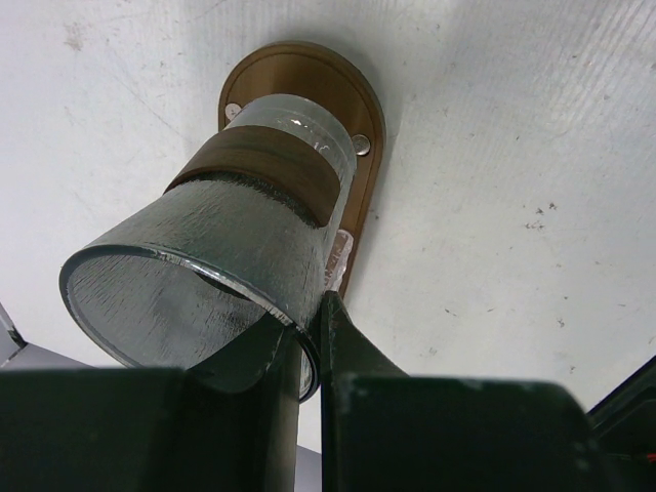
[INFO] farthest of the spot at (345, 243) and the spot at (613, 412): The spot at (613, 412)
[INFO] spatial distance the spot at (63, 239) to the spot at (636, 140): 488 millimeters
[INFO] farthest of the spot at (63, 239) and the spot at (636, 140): The spot at (63, 239)
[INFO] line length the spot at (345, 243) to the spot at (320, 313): 140 millimeters
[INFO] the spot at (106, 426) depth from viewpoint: 31 millimeters
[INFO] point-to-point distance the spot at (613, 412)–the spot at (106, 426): 406 millimeters
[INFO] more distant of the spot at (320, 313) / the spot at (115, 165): The spot at (115, 165)
